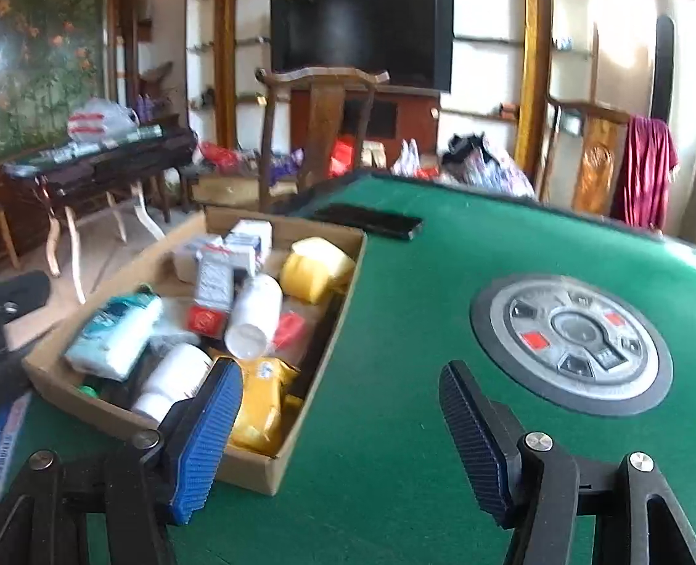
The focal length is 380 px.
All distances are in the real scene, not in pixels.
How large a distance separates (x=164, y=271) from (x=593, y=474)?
0.393m

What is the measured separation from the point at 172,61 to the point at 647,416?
141.63 inches

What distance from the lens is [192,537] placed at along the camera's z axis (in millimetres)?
155

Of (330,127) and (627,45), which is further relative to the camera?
(627,45)

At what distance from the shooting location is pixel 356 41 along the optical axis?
1985 millimetres

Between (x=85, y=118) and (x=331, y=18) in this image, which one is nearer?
(x=85, y=118)

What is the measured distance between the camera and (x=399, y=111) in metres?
2.197

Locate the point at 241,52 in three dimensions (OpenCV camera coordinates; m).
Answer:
(-0.793, -1.734, 2.415)

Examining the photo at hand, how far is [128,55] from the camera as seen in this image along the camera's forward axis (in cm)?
246.0

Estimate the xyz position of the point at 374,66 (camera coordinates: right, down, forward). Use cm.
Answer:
(16.6, -129.8, 202.9)

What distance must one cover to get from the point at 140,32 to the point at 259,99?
1.470 meters

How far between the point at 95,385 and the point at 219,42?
2953mm

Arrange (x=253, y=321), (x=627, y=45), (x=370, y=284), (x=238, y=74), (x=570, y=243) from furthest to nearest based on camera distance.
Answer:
(x=238, y=74) → (x=627, y=45) → (x=570, y=243) → (x=370, y=284) → (x=253, y=321)

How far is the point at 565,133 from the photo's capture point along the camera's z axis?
1.786 meters

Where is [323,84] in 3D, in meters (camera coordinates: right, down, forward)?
(-0.064, -0.527, 0.917)

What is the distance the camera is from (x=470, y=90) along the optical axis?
6.488 ft

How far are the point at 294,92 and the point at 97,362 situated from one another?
264.8cm

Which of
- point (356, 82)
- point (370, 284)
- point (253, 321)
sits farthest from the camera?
point (356, 82)

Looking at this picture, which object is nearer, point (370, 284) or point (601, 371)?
point (601, 371)

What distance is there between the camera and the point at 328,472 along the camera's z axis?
0.663 feet

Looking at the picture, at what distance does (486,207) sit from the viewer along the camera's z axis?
641 millimetres

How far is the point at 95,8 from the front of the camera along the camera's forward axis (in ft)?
6.447

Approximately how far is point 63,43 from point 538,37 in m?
3.306
